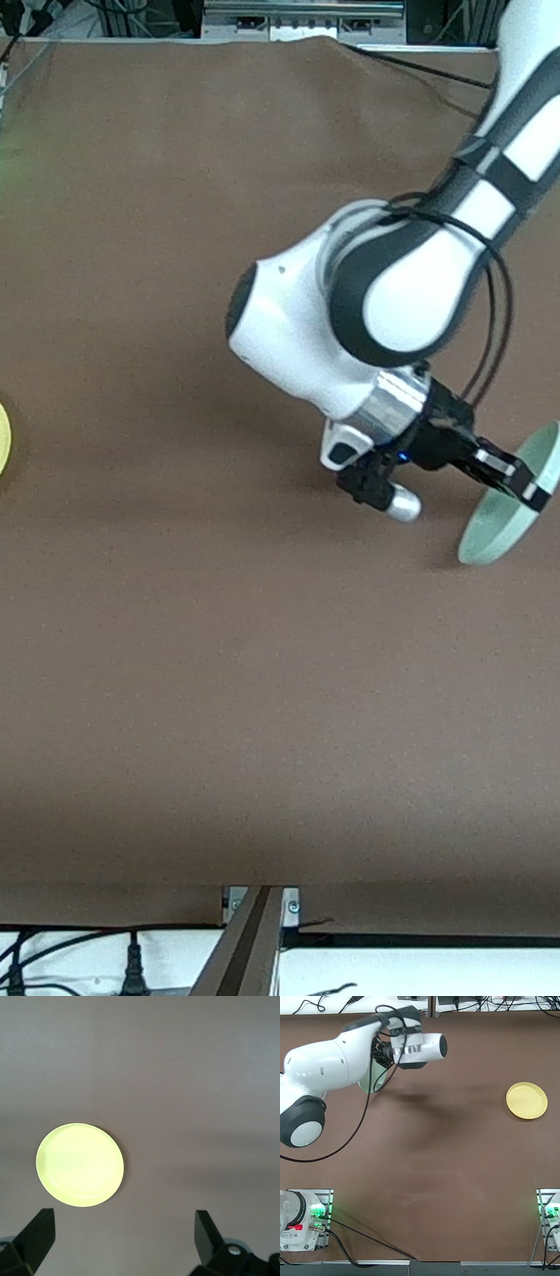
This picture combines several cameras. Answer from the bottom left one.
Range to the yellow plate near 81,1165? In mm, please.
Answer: 512 mm
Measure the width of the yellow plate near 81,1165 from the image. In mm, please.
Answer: 186 mm
